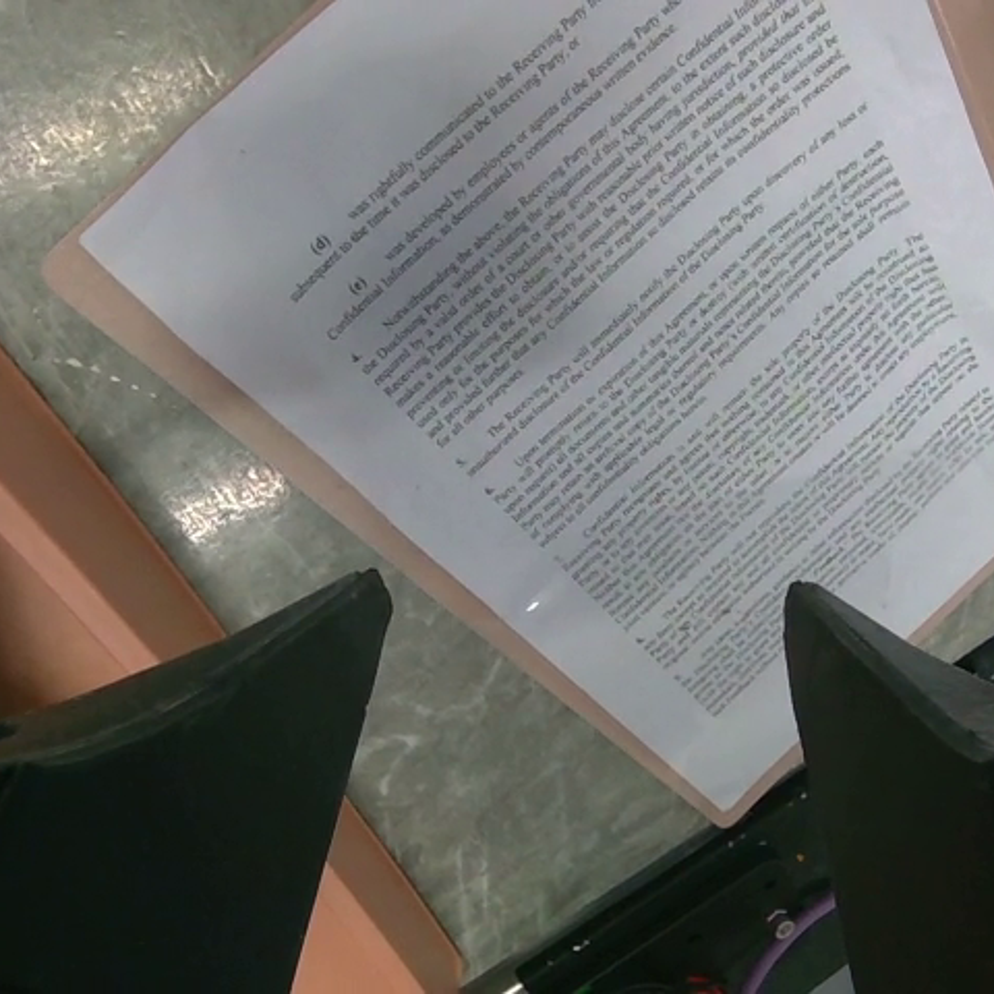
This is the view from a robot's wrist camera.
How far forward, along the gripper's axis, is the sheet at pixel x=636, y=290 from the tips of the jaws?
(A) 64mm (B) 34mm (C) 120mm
(C) 120mm
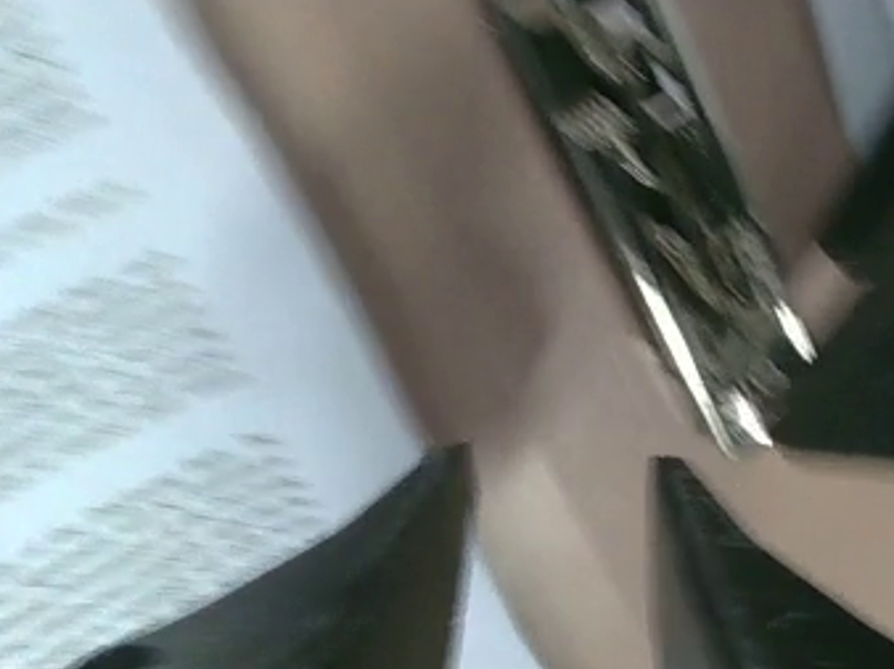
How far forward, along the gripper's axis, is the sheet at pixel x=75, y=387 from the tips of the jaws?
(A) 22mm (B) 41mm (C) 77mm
(A) 22mm
